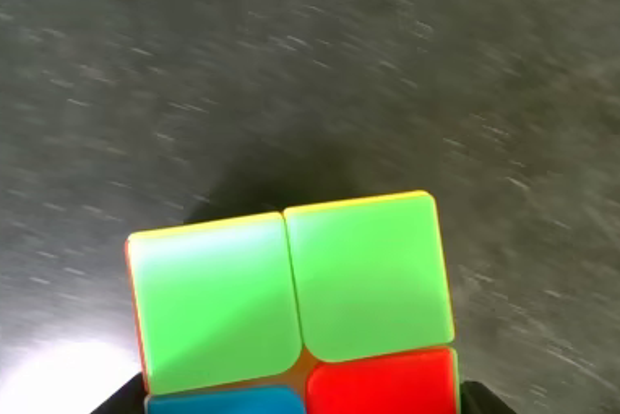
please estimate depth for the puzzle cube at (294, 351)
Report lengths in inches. 3.5in
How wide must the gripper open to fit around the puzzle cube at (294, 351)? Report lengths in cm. 2.6cm
